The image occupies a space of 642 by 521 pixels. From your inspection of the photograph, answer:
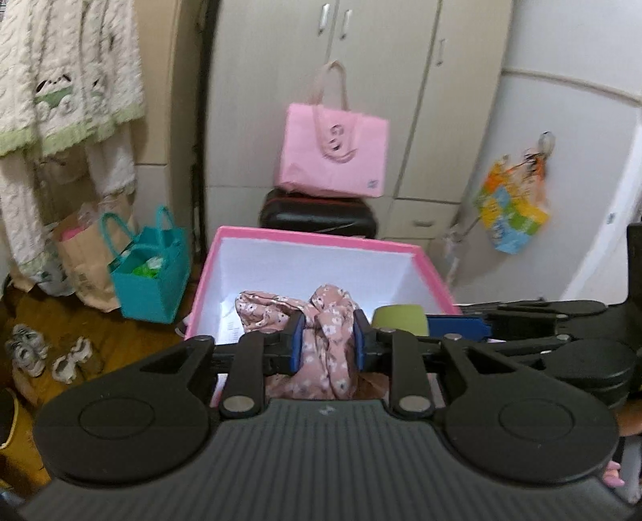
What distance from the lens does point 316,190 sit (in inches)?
34.76

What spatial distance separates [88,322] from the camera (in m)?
0.900

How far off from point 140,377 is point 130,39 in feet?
3.234

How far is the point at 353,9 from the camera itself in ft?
2.308

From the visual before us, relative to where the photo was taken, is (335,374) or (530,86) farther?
(530,86)

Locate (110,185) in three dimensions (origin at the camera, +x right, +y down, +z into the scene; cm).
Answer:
(-75.1, -21.7, 83.8)

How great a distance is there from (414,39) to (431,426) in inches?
42.22

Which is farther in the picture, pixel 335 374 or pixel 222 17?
pixel 222 17

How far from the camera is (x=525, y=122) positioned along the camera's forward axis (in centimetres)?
84.3

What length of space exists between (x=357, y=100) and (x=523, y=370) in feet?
3.172

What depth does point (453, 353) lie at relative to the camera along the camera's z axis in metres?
0.081

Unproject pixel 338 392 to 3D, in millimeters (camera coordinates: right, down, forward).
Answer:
(6, 58, 111)

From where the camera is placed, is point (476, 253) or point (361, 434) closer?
point (361, 434)

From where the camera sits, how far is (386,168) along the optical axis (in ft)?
3.437

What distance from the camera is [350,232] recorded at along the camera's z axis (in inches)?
35.15

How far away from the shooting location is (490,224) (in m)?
0.895

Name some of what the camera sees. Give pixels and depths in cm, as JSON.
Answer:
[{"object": "crumpled pink floral cloth", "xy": [324, 353], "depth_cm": 12.1}]

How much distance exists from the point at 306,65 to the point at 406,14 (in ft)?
1.279
